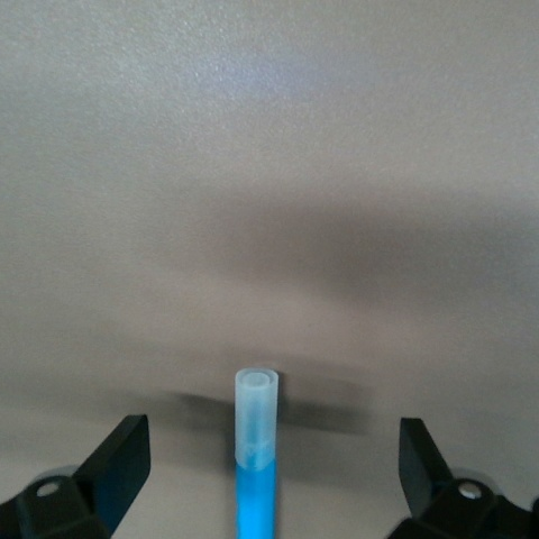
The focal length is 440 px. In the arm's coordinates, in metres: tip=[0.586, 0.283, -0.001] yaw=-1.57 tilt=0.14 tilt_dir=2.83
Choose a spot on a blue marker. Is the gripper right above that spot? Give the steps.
Blue marker: at (256, 384)
Spot straight below the gripper: (279, 429)
Gap right in the image ~ -0.008 m
Gap up in the image ~ 0.020 m
Image right, in the arm's axes = (cos(yaw), sin(yaw)) = (cos(-1.57), sin(-1.57)) = (0.001, -1.000)
Image up, in the arm's axes = (-sin(yaw), cos(yaw)) = (1.000, 0.001)
Move = gap right * image right + gap up * image up = -0.008 * (0.001, -1.000) + 0.020 * (1.000, 0.001) = (0.020, 0.008) m
Goal = tip + move = (0.586, 0.283) + (0.020, 0.008) = (0.606, 0.291) m
Distance to move = sqrt(0.020**2 + 0.008**2) = 0.022 m
Lined up (within 0.02 m)? 0.022 >= 0.02, so no
